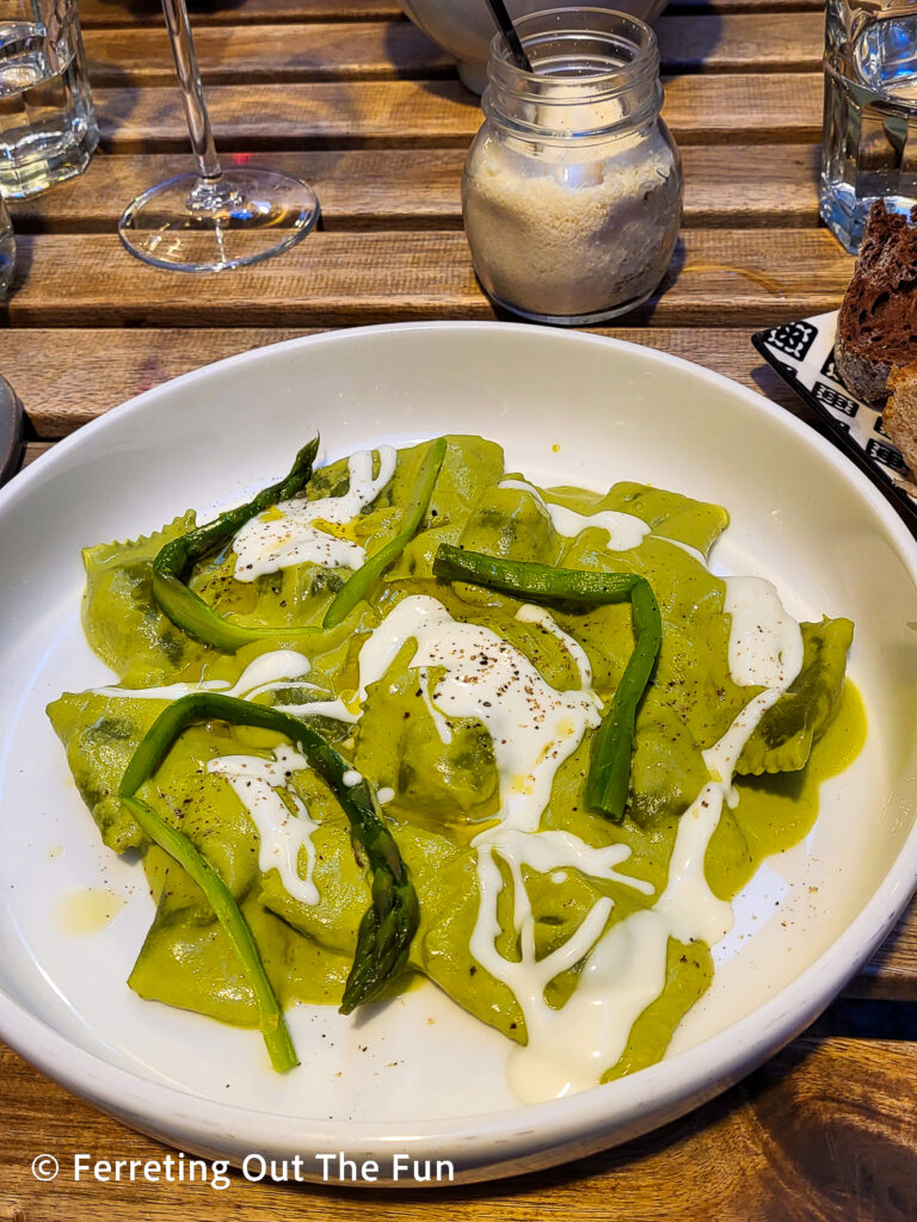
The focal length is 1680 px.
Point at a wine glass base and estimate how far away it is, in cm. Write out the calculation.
Pixel: (217, 220)
Endpoints: (119, 235), (318, 205)
Size in pixels = √((318 − 119)² + (235 − 205)²) = 201 px
Actual size ≈ 7.2 cm
Distance = focal length × actual size ÷ size in pixels = 1680 × 7.2 ÷ 201 = 60.2 cm
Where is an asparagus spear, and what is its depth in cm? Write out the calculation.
Pixel: (364, 827)
Endpoints: (173, 703), (383, 985)
Size in pixels = √((383 − 173)² + (985 − 703)²) = 352 px
Actual size ≈ 8.0 cm
Distance = focal length × actual size ÷ size in pixels = 1680 × 8.0 ÷ 352 = 38.2 cm
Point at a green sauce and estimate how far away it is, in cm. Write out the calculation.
Pixel: (447, 767)
Endpoints: (80, 785), (862, 707)
Size in pixels = √((862 − 80)² + (785 − 707)²) = 786 px
Actual size ≈ 19.1 cm
Distance = focal length × actual size ÷ size in pixels = 1680 × 19.1 ÷ 786 = 40.8 cm
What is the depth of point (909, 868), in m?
0.366
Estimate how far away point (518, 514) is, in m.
0.444
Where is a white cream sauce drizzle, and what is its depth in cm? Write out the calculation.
Pixel: (683, 898)
Endpoints: (559, 1096), (786, 615)
Size in pixels = √((786 − 559)² + (1096 − 615)²) = 532 px
Actual size ≈ 11.9 cm
Distance = focal length × actual size ÷ size in pixels = 1680 × 11.9 ÷ 532 = 37.6 cm
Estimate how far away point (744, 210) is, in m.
0.576
